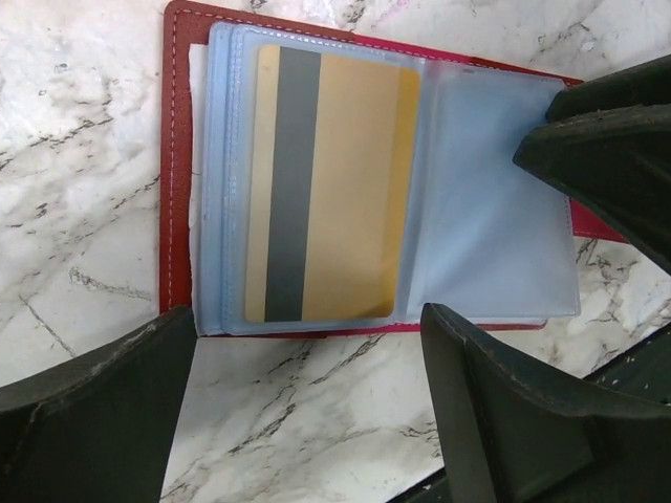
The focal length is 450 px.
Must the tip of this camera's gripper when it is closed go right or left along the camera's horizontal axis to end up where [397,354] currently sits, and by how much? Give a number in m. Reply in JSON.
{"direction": "right", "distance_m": 0.034}

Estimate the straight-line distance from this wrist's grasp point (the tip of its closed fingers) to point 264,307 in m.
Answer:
0.016

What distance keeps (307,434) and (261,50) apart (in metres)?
0.142

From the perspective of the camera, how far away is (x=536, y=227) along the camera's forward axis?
18.2 centimetres

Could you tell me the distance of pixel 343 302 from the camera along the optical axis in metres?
0.159

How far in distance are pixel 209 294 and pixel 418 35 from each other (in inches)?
4.45

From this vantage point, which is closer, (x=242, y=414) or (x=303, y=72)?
(x=303, y=72)

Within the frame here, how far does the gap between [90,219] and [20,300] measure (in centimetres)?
3.2

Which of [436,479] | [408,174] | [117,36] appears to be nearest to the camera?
[117,36]

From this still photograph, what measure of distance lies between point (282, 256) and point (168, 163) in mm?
46

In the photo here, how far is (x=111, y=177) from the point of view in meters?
0.136

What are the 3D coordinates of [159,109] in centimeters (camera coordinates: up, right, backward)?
(4.3, -5.3, -13.6)

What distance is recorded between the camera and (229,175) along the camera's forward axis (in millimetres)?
141

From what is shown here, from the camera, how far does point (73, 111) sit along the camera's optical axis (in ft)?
0.423

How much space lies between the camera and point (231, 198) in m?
0.142

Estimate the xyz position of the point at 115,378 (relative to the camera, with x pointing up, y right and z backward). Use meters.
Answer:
(-0.026, -0.044, -0.091)

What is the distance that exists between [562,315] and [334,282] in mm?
112

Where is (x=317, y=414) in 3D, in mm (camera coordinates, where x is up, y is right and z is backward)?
(-65, -7, -181)

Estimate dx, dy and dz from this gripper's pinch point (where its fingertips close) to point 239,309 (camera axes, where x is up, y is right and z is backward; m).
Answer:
(0.001, -0.023, 0.000)

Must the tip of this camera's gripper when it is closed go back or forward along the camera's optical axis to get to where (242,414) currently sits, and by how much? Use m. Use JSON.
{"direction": "forward", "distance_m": 0.021}

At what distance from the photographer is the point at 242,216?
144 millimetres

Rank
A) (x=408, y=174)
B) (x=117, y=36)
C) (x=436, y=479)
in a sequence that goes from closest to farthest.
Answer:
(x=117, y=36)
(x=408, y=174)
(x=436, y=479)

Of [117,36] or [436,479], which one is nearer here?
[117,36]

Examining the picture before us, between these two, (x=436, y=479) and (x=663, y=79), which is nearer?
(x=663, y=79)

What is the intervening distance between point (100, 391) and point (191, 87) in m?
0.091

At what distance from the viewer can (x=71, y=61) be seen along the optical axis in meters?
0.126

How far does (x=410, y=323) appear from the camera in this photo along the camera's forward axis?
0.578 feet
